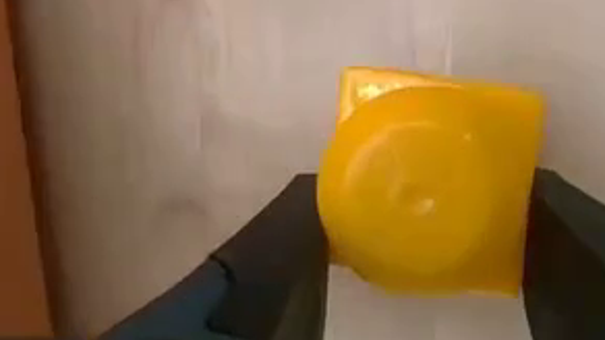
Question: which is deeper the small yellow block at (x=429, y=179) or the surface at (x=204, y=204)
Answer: The surface at (x=204, y=204).

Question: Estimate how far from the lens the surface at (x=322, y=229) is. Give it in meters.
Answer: 0.088 meters.

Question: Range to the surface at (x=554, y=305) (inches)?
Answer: 3.4 inches.

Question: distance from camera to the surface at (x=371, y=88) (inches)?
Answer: 4.1 inches.

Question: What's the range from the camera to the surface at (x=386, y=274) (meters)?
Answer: 0.090 meters.

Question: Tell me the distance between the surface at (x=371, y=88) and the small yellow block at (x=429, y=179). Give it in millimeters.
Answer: 23 millimeters.

